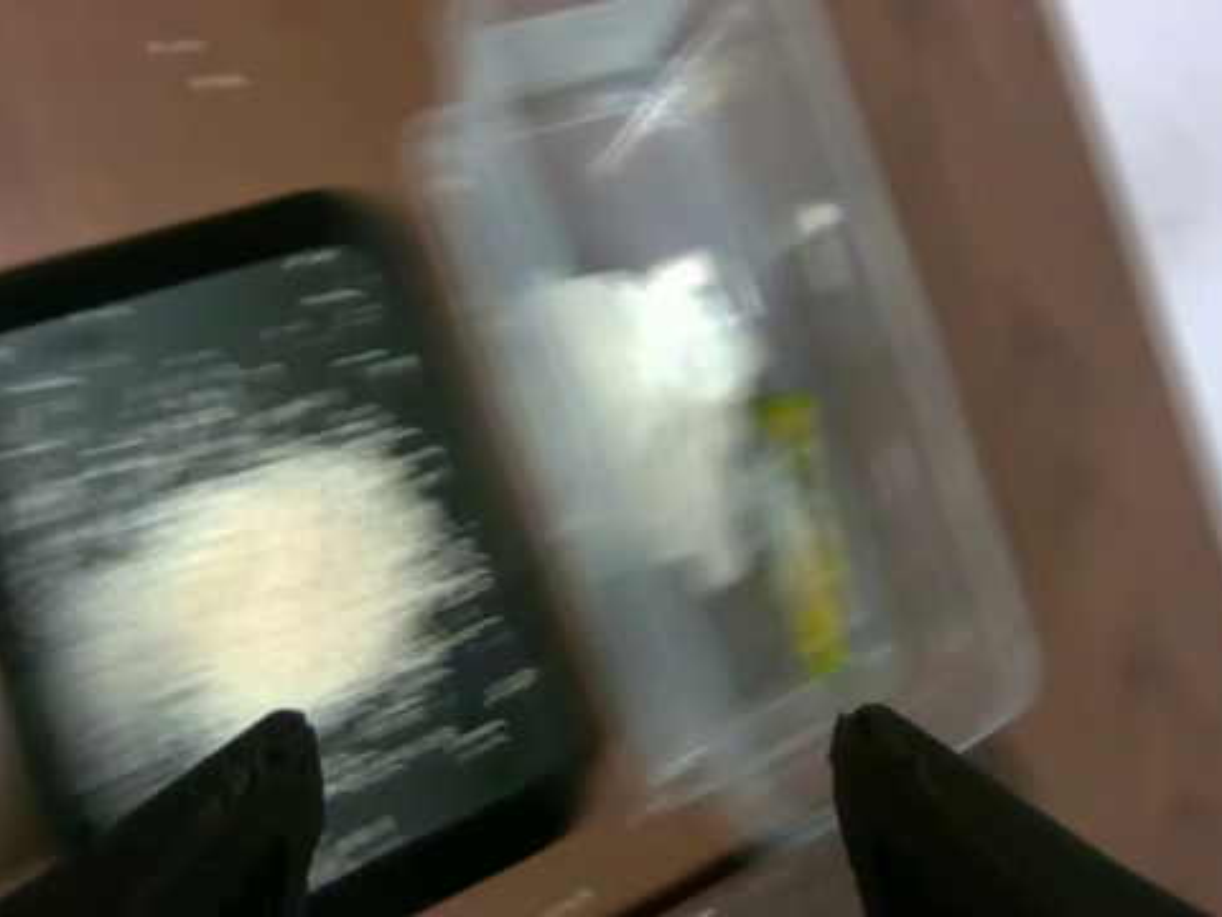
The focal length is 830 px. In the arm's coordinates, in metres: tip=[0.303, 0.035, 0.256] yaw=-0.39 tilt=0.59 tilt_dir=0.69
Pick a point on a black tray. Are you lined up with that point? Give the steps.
Black tray: at (148, 317)
Going straight down, the gripper lands at: (373, 573)
Error right in the picture: about -0.090 m
Error up in the picture: about 0.103 m
Picture right, in the arm's axes = (cos(yaw), sin(yaw)) = (cos(-0.39), sin(-0.39)) = (0.925, -0.380)
Picture up, in the arm's axes = (-sin(yaw), cos(yaw)) = (0.380, 0.925)
Move = error right * picture right + error up * picture up = -0.090 * (0.925, -0.380) + 0.103 * (0.380, 0.925) = (-0.044, 0.129) m
Goal = tip + move = (0.303, 0.035) + (-0.044, 0.129) = (0.259, 0.164) m
Distance to move = sqrt((-0.044)^2 + 0.129^2) = 0.136 m
Lined up (within 0.02 m)? 0.136 >= 0.02, so no
